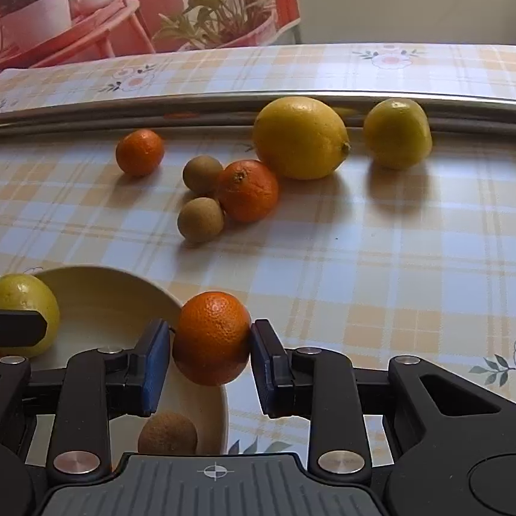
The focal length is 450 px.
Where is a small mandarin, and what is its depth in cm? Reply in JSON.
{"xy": [141, 152], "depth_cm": 32.9}
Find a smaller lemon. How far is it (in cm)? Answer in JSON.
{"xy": [398, 133], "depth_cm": 25.8}
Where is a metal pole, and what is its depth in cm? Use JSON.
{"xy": [111, 118], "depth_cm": 39.0}
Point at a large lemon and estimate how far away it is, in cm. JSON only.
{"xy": [300, 137], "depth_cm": 26.5}
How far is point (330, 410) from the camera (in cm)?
7.1
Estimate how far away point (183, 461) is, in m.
0.061
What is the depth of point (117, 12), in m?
0.835
